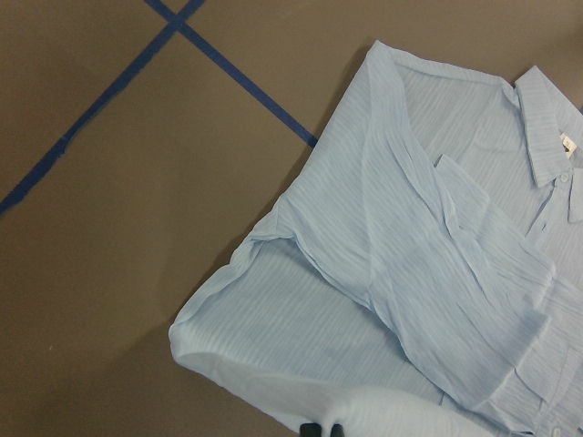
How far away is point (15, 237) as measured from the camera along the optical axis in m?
0.320

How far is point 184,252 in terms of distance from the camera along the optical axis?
35.7 centimetres

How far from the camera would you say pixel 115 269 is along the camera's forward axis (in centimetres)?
34.0

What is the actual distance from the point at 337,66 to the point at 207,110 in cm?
13.6

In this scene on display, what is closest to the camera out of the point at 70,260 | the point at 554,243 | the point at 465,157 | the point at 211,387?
the point at 70,260

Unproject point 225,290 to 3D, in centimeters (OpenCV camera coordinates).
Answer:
(-5.7, 6.0, 36.4)

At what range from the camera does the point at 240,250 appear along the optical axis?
0.369 m

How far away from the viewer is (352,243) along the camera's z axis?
1.328 feet

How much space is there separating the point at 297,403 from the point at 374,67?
335 millimetres

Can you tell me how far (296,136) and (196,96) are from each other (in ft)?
0.314

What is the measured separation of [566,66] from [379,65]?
0.255 meters

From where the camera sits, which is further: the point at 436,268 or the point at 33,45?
the point at 436,268

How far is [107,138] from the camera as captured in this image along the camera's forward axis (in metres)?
0.344

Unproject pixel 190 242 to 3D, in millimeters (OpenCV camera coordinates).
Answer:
(-86, 18, 359)

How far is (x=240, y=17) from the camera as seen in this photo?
0.384 meters

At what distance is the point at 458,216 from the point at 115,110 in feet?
1.126

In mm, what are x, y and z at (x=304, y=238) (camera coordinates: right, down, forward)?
(12, 16, 388)

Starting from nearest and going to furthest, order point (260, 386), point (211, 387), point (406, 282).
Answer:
point (260, 386) < point (211, 387) < point (406, 282)

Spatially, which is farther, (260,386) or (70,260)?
(70,260)

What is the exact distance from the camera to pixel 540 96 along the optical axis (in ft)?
1.595

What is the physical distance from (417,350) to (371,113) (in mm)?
240

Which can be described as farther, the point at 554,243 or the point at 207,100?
the point at 554,243

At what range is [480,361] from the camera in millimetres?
442
